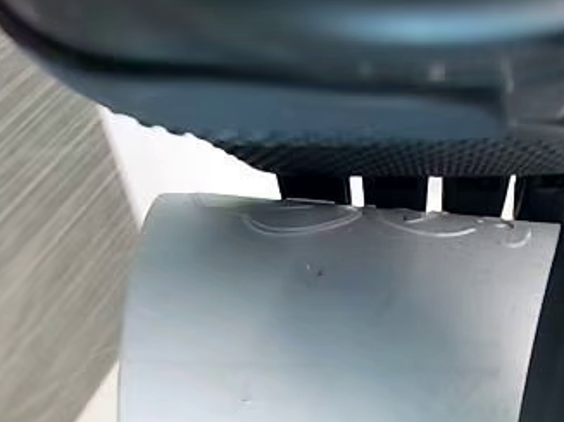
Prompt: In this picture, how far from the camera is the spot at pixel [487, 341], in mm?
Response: It's 76 millimeters away.

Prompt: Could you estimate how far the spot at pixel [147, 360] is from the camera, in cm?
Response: It's 8.6 centimeters away.

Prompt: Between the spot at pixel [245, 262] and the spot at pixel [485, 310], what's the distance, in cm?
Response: Just about 4.0 centimeters.

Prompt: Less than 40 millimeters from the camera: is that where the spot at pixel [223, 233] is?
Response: No

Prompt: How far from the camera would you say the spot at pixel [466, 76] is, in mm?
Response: I'd say 51 millimeters.

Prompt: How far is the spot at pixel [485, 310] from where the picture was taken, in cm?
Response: Its depth is about 7.8 centimeters.

